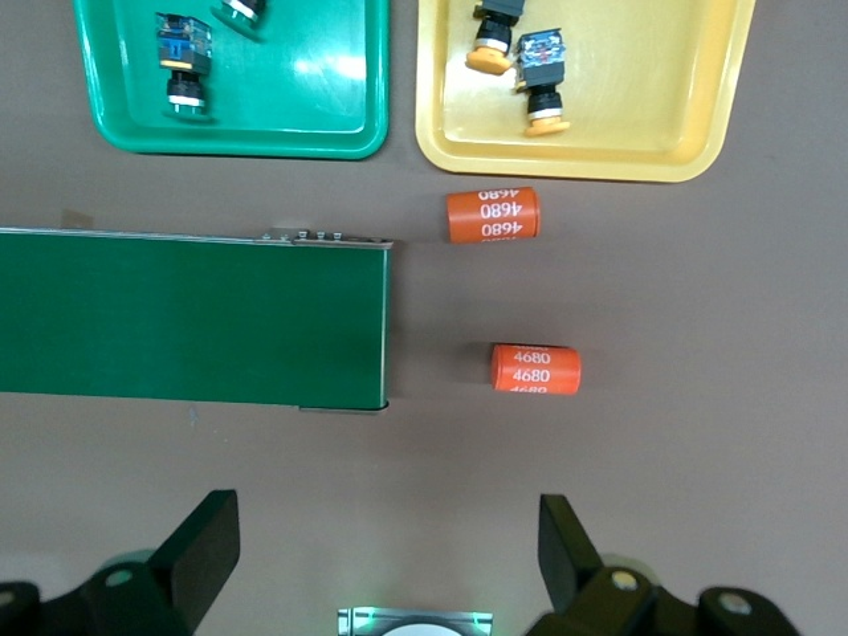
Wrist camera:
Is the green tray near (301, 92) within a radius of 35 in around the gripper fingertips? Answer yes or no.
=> yes
